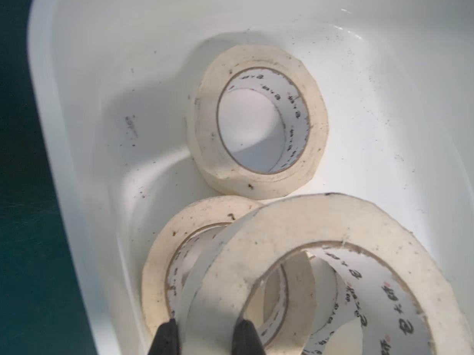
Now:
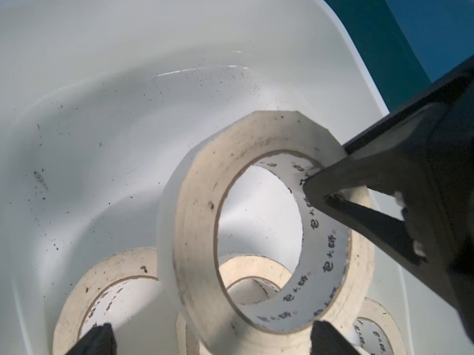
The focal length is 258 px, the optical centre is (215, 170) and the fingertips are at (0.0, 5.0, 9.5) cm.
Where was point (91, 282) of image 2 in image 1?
[177, 227]
